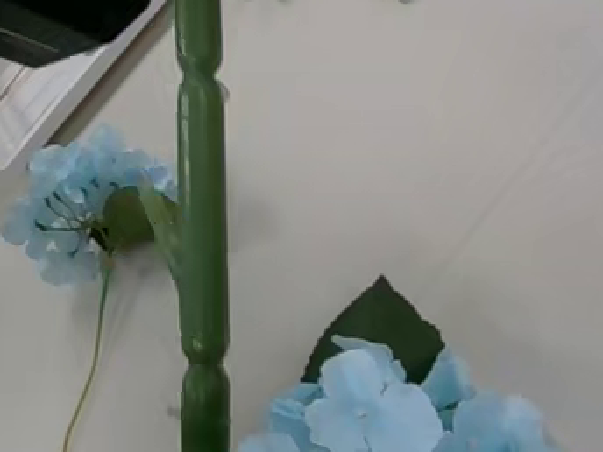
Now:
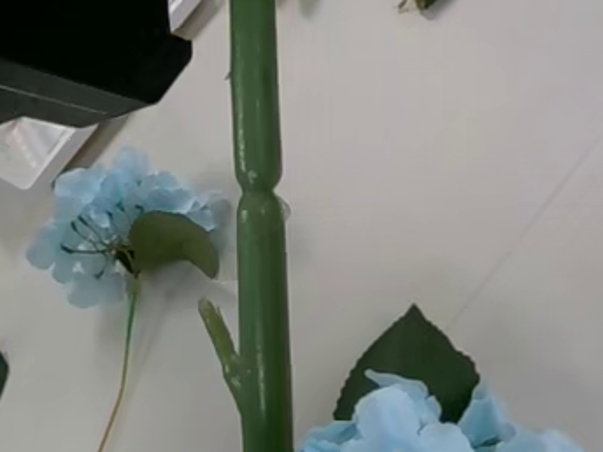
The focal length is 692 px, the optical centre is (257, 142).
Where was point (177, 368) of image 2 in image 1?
[150, 344]
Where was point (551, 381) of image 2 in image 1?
[514, 349]
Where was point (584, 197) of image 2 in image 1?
[550, 173]
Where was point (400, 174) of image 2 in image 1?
[372, 152]
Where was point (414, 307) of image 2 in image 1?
[382, 278]
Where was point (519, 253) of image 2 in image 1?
[486, 227]
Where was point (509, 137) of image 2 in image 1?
[478, 116]
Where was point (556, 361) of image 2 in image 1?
[519, 331]
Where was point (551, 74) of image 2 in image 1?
[520, 55]
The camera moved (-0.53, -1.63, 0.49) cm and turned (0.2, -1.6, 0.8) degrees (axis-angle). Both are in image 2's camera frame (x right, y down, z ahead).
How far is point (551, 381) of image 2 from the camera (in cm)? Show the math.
In image 1: (514, 349)
Lens distortion: small
Without the rotation = (514, 349) rotated by (-0.2, 1.6, -0.8) degrees = (539, 350)
Shift in y = 350 - 381 = -31 px
Pixels from centre = 350 - 142 = 208 px
Depth = (focal length * move down - pixels from centre * move ahead) / shift = (692 * (-1.63) - 208 * 0.49) / (-31) = (-1127.96 - 101.92) / (-31) = -1229.88 / (-31) = 39.7 cm
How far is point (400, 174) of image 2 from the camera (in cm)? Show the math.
In image 1: (372, 152)
Lens distortion: small
Without the rotation = (372, 152) rotated by (-0.2, 1.6, -0.8) degrees = (392, 153)
Shift in y = 153 - 174 = -21 px
Pixels from centre = 153 - 142 = 11 px
Depth = (focal length * move down - pixels from centre * move ahead) / shift = (692 * (-1.63) - 11 * 0.49) / (-21) = (-1127.96 - 5.39) / (-21) = -1133.35 / (-21) = 54.0 cm
